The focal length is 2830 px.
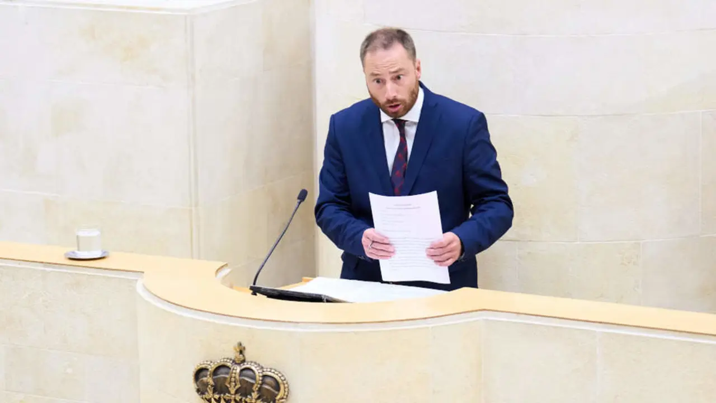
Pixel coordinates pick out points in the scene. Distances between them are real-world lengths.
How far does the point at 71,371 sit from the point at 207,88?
336 cm

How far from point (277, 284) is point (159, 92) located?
2168mm

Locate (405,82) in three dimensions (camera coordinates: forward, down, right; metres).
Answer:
(11.02, -0.46, 0.19)

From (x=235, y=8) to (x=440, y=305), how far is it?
5.19 meters

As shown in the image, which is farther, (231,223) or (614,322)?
(231,223)

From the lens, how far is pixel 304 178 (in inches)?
641

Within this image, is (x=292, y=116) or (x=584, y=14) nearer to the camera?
(x=584, y=14)

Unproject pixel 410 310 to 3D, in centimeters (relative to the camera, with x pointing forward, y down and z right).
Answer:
(951, 37, 18)

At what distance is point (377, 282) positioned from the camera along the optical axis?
10.9m

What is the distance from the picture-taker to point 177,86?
14.1 m

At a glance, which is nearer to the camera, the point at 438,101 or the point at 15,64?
the point at 438,101

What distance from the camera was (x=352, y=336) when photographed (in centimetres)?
934

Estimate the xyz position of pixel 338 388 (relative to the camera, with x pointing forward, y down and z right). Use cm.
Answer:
(942, 62, -6)

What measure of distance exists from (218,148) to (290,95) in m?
1.25

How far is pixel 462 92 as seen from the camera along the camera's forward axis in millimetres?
12914

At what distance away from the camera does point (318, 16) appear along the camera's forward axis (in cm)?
1405

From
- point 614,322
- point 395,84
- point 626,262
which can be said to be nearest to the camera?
point 614,322

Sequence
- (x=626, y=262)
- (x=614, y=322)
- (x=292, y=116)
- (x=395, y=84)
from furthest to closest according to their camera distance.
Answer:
(x=292, y=116)
(x=626, y=262)
(x=395, y=84)
(x=614, y=322)

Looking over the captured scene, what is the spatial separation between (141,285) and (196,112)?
12.7 feet

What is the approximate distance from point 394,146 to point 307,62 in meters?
4.50

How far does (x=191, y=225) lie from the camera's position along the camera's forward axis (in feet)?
47.4

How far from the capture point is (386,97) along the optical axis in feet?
36.2

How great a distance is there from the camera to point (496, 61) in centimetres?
1271
